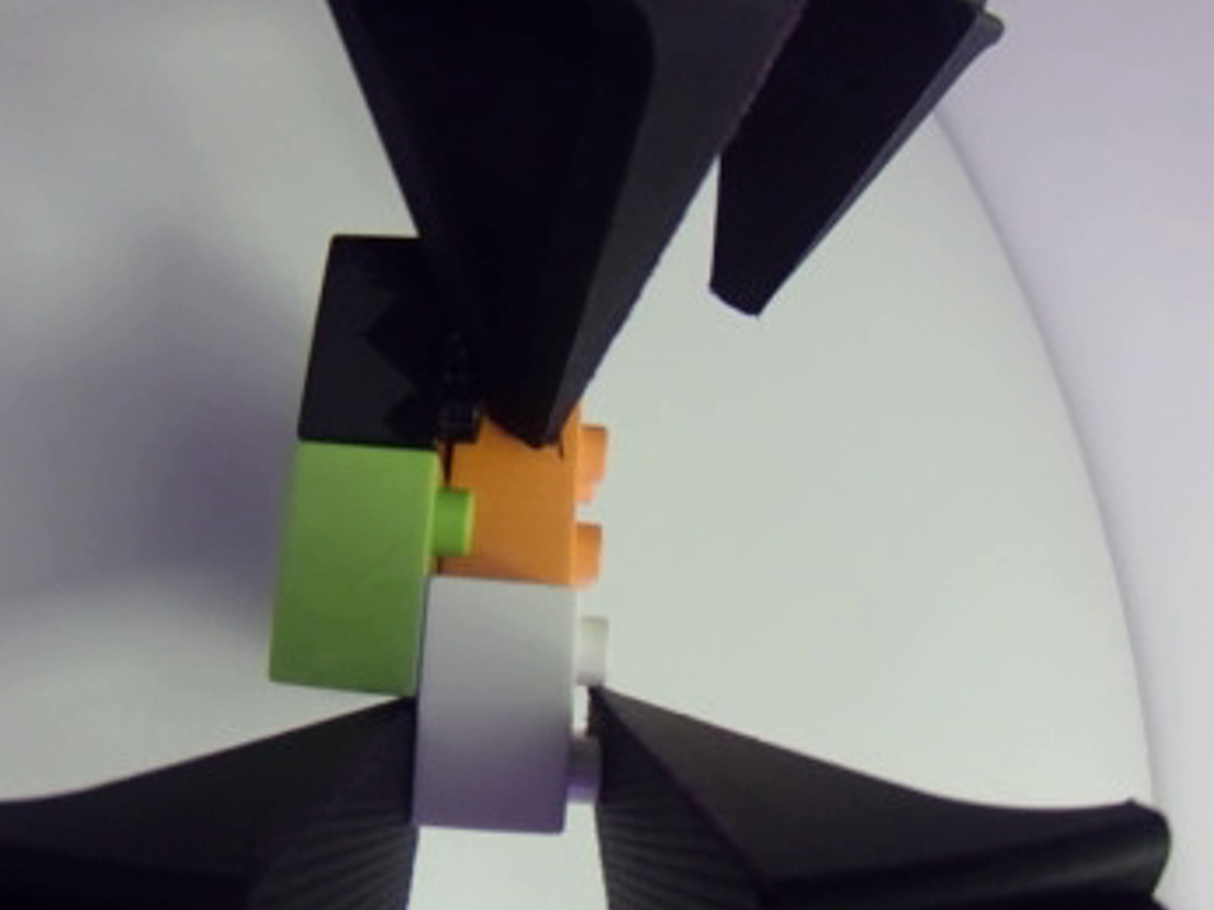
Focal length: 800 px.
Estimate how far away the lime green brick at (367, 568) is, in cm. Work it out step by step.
Physical size ≈ 2.2 cm
Opposite edges: (279, 559), (429, 575)
Size in pixels = √((429 - 279)² + (575 - 559)²) = 151 px
Depth = focal length × physical size / size in pixels = 800 × 2.2 / 151 = 11.7 cm
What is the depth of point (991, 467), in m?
0.419
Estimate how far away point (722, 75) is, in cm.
5.7
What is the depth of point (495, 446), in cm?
13.3
